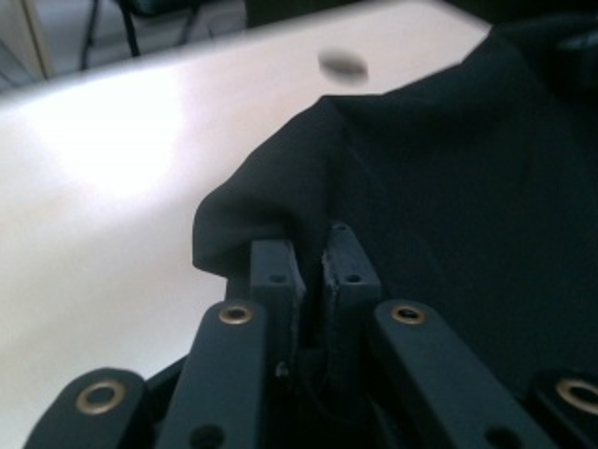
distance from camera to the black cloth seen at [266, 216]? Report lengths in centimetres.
11.0

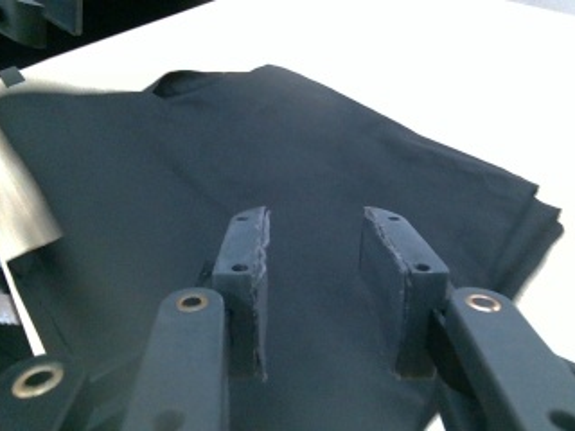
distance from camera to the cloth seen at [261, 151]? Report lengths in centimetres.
32.3

